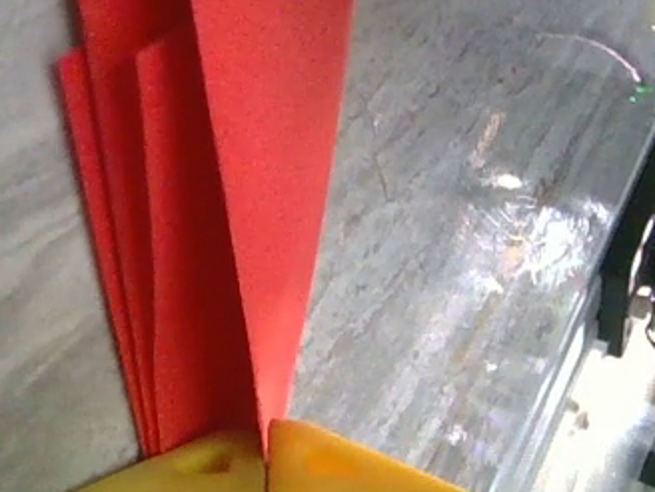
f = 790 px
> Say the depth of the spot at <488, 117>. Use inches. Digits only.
5.8
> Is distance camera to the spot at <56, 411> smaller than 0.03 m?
no
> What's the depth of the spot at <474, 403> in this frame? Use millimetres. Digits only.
198
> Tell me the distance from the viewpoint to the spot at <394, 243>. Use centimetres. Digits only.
12.6
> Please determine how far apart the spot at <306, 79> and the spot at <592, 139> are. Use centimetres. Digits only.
16.5
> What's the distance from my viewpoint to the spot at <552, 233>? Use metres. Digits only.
0.219
